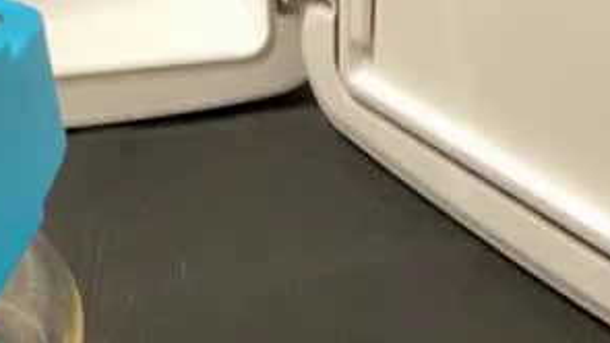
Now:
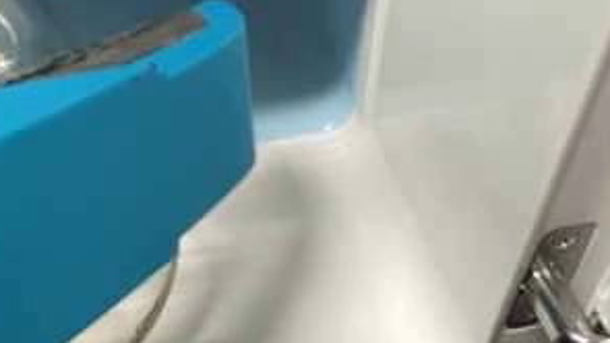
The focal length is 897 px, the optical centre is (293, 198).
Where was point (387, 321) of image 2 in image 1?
[232, 32]
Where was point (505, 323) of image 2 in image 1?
[273, 6]
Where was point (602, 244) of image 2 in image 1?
out of view
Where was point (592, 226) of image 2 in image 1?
out of view
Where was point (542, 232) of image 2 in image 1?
out of view
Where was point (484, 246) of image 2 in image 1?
out of view
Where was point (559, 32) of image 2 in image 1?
out of view
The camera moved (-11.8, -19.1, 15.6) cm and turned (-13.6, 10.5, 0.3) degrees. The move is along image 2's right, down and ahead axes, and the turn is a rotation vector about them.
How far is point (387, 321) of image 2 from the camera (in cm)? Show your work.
Match in image 1: (232, 32)
Lens distortion: small
With the camera's turn undone = (232, 32) rotated by (13.6, -10.5, -0.3) degrees = (49, -212)
Shift in y = -212 - 321 = -533 px
Pixels from centre = -212 - 198 = -410 px
Depth = (focal length * move down - pixels from centre * move ahead) / shift = (897 * (-19.1) - (-410) * 15.6) / (-533) = (-17132.7 - (-6396)) / (-533) = -10736.7 / (-533) = 20.1 cm
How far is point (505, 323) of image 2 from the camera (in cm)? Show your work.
Match in image 1: (273, 6)
Lens distortion: small
With the camera's turn undone = (273, 6) rotated by (13.6, -10.5, -0.3) degrees = (94, -241)
Shift in y = -241 - 323 = -564 px
Pixels from centre = -241 - 198 = -439 px
Depth = (focal length * move down - pixels from centre * move ahead) / shift = (897 * (-19.1) - (-439) * 15.6) / (-564) = (-17132.7 - (-6848.4)) / (-564) = -10284.3 / (-564) = 18.2 cm
